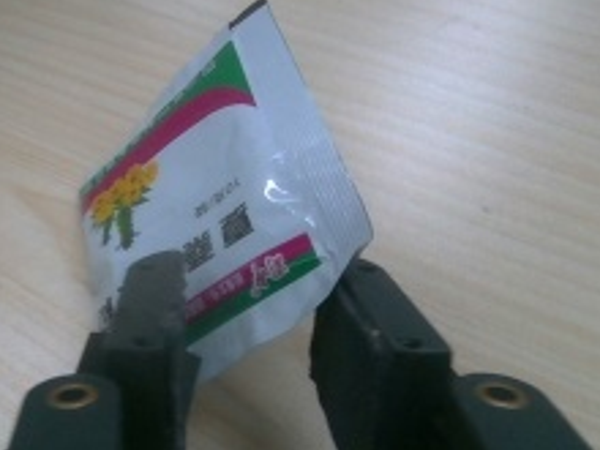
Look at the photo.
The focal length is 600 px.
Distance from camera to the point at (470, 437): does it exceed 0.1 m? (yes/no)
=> No.
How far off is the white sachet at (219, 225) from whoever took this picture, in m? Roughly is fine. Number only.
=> 0.09
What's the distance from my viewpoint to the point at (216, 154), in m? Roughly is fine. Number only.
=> 0.10
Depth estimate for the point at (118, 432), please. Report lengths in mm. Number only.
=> 60
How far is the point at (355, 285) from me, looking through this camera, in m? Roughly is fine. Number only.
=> 0.09
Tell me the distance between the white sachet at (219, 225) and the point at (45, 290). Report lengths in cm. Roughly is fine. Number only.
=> 7
